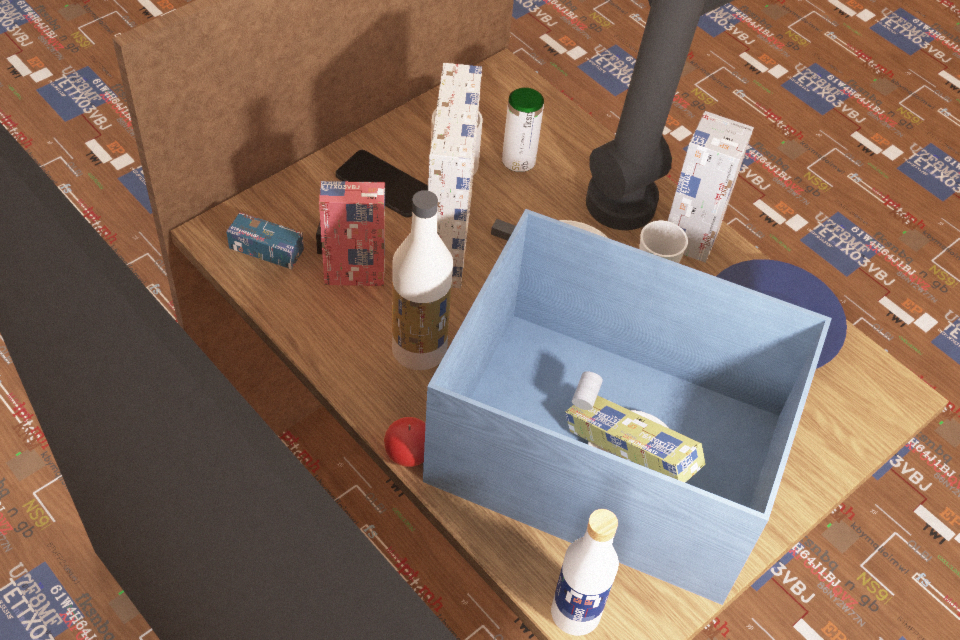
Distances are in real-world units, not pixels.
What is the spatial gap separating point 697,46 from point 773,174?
0.474 meters

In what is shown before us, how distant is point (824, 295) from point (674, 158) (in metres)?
1.237

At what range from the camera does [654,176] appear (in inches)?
69.50

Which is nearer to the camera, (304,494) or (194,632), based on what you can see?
(304,494)

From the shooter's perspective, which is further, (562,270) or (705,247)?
(705,247)

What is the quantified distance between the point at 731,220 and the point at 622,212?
43.04 inches

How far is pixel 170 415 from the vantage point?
1087mm

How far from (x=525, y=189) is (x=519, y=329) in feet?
0.888

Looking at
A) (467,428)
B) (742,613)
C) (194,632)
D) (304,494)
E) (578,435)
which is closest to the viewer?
(304,494)

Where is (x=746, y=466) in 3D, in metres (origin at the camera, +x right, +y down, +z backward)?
(0.349, 0.192, -1.586)

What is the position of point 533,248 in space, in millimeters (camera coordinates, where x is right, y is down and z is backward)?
(70, -93, -1584)

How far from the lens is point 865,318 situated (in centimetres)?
267.3

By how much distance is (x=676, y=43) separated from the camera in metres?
1.546

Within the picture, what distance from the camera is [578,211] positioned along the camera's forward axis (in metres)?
1.842

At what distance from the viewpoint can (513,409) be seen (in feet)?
5.305

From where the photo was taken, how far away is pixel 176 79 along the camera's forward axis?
159.0 cm

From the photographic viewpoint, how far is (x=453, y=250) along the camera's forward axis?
167.2 cm
